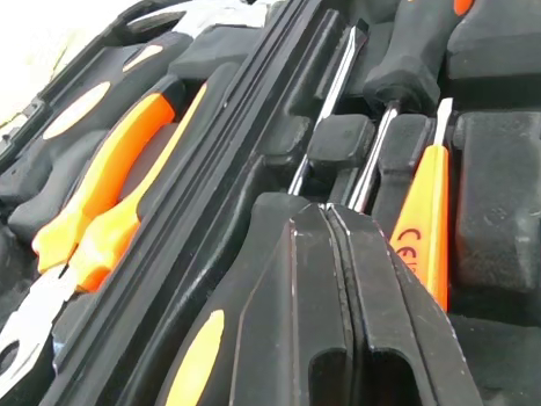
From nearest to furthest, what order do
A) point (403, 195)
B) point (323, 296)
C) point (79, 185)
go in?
point (323, 296) < point (403, 195) < point (79, 185)

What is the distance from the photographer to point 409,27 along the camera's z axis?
6.25 inches

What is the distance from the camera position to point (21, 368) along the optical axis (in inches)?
5.33

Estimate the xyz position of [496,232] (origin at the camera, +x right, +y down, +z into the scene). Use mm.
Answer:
(52, 7, 103)

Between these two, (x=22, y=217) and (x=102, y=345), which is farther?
(x=22, y=217)

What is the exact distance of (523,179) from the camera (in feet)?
0.352

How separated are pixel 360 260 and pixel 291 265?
0.011 m

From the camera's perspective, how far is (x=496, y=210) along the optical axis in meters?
0.106

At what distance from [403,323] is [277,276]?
0.77 inches

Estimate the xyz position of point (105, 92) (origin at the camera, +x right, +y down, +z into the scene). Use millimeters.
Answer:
(-77, -52, 216)

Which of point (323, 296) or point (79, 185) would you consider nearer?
point (323, 296)

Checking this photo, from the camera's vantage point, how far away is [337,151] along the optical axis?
0.143m

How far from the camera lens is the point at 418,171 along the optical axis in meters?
0.120

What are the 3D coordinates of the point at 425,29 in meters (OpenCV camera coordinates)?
(0.054, -0.060, 0.155)

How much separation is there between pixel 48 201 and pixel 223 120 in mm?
82

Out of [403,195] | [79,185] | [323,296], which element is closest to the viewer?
[323,296]

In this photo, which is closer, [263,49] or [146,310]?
[146,310]

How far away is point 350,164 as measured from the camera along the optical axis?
0.458 ft

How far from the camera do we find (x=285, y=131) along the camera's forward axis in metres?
0.159

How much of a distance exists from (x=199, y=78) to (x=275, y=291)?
0.159 m

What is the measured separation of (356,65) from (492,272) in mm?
105

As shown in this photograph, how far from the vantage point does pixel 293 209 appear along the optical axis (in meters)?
0.132

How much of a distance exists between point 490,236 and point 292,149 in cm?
7.1
